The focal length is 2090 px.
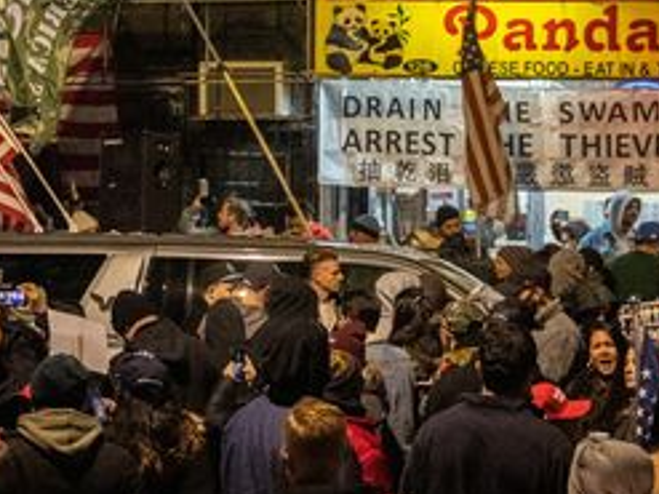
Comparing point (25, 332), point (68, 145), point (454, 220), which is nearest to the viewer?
point (25, 332)

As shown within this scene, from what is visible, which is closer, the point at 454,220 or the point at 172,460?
the point at 172,460

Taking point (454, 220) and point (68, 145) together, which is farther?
point (68, 145)

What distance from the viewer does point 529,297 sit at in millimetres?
11592

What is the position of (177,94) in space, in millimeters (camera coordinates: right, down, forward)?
(-1540, -1542, 21179)

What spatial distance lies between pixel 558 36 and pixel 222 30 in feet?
11.3

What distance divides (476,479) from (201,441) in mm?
1179

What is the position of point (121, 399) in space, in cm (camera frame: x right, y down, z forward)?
(-78, 57, 783)

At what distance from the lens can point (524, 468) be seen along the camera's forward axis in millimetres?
7102

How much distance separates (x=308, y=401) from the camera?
259 inches

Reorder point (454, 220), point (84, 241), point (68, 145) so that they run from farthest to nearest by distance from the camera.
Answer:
point (68, 145) > point (454, 220) > point (84, 241)

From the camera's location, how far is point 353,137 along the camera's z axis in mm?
18380

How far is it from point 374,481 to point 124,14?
14.1 meters

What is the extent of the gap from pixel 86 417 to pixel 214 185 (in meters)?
14.6

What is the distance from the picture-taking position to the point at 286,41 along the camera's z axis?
2111cm

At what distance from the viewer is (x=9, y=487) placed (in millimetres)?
6235

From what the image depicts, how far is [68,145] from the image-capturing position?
21.0 m

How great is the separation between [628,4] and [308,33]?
3118mm

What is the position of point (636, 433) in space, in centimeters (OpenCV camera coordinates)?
(107, 65, 751)

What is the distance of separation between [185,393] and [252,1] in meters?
11.5

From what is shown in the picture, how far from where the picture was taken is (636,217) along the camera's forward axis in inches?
748

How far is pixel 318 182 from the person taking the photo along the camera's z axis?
20.5 m

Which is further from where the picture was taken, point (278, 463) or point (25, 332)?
point (25, 332)
